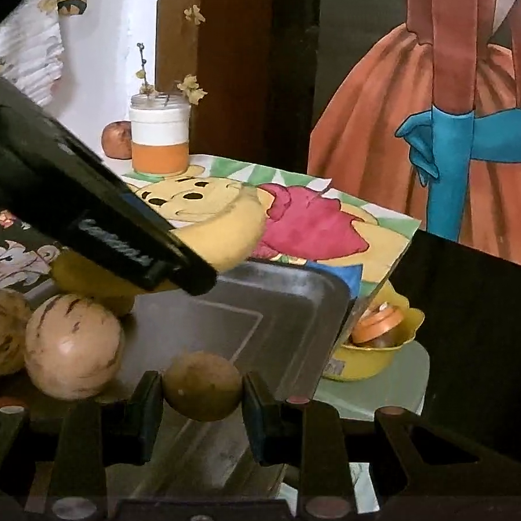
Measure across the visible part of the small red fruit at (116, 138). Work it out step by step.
Physical size: about 5.8 cm
Opposite edges: (116, 121), (116, 159)
Size in pixels = 159 - 121 = 38 px
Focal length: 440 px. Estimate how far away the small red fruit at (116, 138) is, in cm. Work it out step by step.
Depth = focal length * physical size / size in pixels = 440 * 5.8 / 38 = 67.2 cm
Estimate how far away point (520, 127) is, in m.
0.508
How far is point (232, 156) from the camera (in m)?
0.745
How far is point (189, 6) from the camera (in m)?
0.544
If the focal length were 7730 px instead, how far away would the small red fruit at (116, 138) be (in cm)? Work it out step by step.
Depth = focal length * physical size / size in pixels = 7730 * 5.8 / 38 = 1179.8 cm
